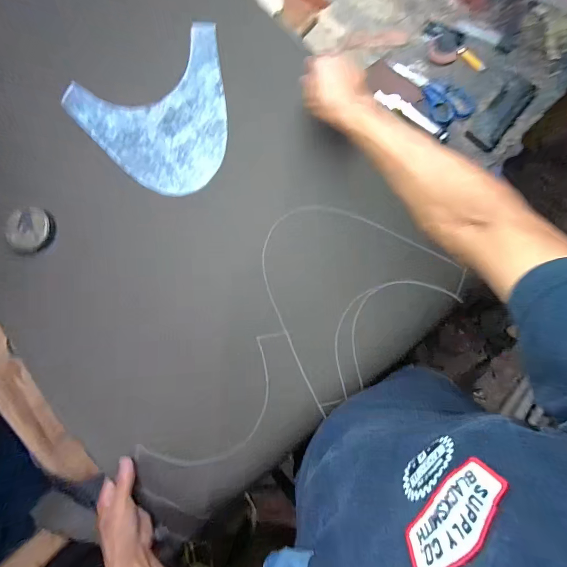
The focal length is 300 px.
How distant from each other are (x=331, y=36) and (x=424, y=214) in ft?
1.564

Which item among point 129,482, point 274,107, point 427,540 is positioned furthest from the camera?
point 274,107

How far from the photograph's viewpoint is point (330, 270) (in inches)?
22.62

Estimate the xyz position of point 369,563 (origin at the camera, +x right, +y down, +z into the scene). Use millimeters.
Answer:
(65, 213, 231)

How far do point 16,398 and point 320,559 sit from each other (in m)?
0.542

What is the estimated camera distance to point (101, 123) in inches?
21.59

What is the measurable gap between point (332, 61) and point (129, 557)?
693 mm

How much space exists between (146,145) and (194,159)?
9.2 centimetres

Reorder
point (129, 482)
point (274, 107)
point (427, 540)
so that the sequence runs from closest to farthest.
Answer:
point (427, 540) → point (129, 482) → point (274, 107)

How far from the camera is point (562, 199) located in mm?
1388

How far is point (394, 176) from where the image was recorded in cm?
35.5

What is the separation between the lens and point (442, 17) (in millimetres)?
576

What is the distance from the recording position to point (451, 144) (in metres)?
0.539

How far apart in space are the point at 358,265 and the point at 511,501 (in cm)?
43.0

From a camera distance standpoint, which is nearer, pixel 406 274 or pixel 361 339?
pixel 361 339

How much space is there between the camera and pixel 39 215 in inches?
20.72

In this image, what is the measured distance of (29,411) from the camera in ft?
1.659

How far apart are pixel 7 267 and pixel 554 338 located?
73.1 cm

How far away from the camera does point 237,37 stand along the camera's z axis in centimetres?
48.3

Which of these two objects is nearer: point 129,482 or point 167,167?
point 129,482

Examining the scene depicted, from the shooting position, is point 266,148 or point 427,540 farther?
point 266,148

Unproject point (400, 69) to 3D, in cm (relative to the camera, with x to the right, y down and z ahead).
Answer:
(22.0, -40.2, 56.9)

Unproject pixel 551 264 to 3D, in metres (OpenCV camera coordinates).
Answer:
(0.189, -0.013, 0.214)
